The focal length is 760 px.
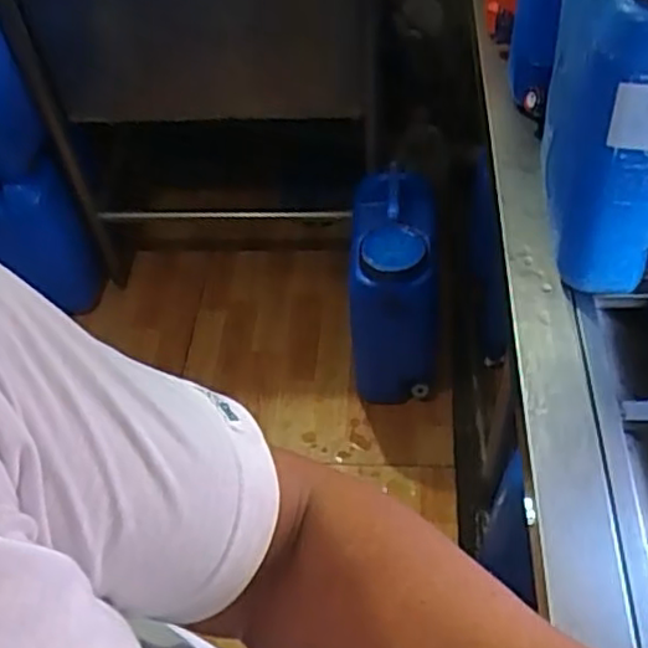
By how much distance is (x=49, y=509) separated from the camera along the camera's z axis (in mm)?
244

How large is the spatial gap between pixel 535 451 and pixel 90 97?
1.161 meters

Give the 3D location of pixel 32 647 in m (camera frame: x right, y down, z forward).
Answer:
(-0.083, 0.092, 0.218)

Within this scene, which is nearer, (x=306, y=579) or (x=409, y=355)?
(x=306, y=579)

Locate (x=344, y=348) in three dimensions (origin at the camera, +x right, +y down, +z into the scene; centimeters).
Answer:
(4.7, 5.5, 173.4)

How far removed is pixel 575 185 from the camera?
92.3 cm

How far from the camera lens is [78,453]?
256 mm

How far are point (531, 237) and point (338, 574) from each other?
82.4cm

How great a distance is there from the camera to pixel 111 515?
26.5cm

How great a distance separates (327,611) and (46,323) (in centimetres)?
16.6

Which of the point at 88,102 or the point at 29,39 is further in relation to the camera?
the point at 88,102

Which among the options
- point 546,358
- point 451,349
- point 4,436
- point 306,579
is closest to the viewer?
point 4,436

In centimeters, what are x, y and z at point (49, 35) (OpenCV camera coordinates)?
(-52.1, -54.8, 145.6)

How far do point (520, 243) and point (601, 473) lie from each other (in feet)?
1.140

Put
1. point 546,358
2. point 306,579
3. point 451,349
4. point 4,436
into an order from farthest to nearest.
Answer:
1. point 451,349
2. point 546,358
3. point 306,579
4. point 4,436

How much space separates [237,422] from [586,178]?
0.687m

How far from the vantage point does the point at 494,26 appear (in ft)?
4.406

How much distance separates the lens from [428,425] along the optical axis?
5.592 feet

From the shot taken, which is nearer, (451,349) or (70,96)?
(70,96)

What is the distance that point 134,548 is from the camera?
0.275 metres

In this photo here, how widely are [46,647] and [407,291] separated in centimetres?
122.7

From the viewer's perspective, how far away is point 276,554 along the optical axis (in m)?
0.347

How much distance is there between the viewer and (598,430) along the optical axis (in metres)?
0.895
